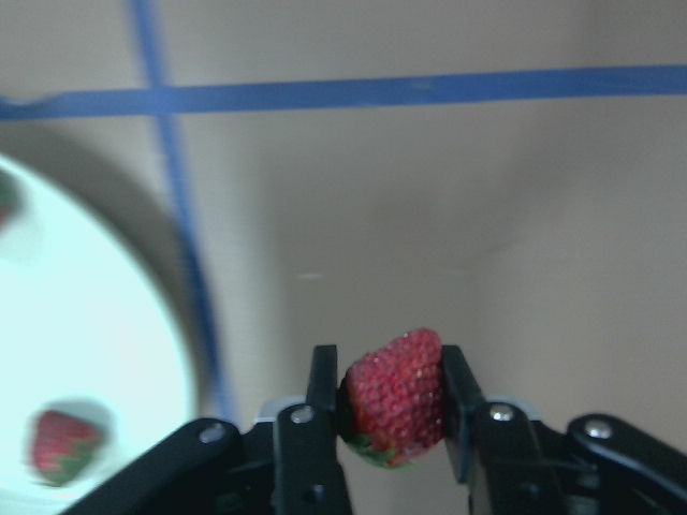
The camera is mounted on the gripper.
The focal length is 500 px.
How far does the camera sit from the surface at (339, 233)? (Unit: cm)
I'd estimate 20.4 cm.
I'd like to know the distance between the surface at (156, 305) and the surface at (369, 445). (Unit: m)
It comes to 0.113 m.
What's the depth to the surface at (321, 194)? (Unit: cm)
I'd estimate 19.9 cm.
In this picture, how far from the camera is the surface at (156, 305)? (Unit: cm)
I'd say 20.2 cm.
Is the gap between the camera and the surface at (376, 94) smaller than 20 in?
Yep
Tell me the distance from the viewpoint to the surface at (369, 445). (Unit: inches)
Roughly 5.2 in from the viewpoint.
